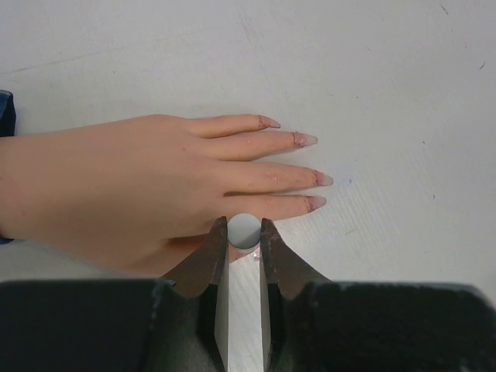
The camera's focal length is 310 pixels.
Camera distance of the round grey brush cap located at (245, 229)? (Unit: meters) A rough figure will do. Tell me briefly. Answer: Close to 0.13 m.
